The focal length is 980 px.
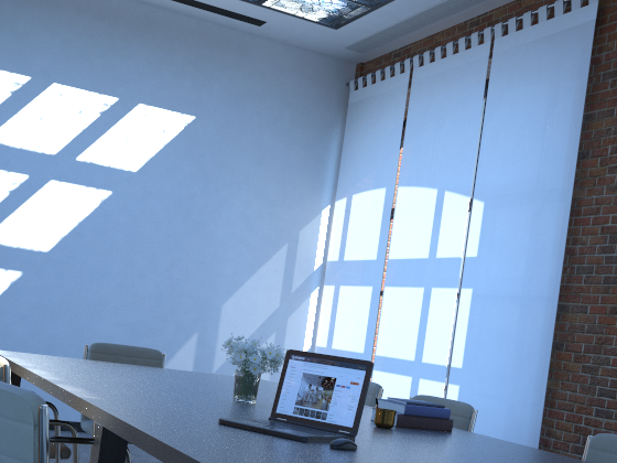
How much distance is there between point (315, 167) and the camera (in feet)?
33.0

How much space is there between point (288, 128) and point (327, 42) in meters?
0.92

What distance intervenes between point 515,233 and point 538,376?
3.69 ft

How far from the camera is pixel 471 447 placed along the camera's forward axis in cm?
365

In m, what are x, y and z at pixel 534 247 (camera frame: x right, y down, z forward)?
(1.60, 0.11, 6.85)

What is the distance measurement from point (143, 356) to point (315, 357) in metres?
3.48

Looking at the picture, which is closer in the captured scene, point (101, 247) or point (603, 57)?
point (603, 57)

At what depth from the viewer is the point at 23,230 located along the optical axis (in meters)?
8.87

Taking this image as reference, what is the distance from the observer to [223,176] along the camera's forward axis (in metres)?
9.65

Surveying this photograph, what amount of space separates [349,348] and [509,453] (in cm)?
560

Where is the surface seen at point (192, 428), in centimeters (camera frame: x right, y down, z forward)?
(-37, 62, 306)

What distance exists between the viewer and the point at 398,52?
9.55 metres

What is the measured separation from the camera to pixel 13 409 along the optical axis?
2414 millimetres

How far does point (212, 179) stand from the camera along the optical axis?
9607mm

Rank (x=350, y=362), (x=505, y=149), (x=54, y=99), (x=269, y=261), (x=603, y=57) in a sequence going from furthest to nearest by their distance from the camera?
(x=269, y=261) > (x=54, y=99) > (x=505, y=149) > (x=603, y=57) > (x=350, y=362)

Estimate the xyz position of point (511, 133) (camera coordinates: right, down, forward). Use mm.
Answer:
(1529, -731, 7374)

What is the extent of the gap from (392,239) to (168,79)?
2.63 meters

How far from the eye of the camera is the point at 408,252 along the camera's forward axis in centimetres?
848

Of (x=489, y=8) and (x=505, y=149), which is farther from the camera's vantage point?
(x=489, y=8)

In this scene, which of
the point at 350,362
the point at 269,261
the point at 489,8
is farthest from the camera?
the point at 269,261

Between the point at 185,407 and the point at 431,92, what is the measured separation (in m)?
5.41

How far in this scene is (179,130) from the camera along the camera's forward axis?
374 inches
